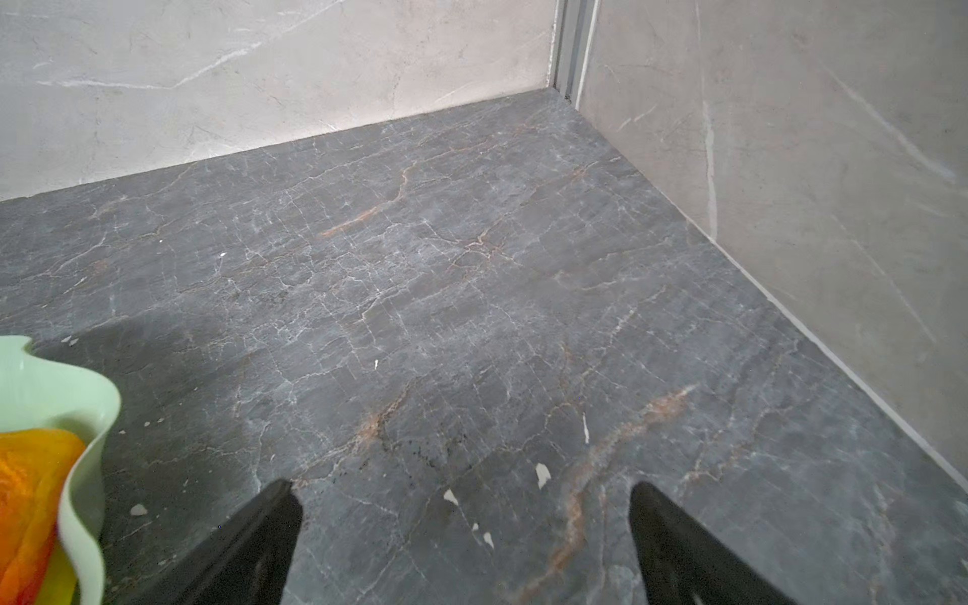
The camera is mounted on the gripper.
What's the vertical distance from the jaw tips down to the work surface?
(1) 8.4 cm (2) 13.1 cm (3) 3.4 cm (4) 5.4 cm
(1)
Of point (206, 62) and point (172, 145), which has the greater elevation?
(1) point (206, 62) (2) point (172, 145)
(1)
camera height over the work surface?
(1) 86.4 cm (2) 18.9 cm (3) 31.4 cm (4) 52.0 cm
(2)
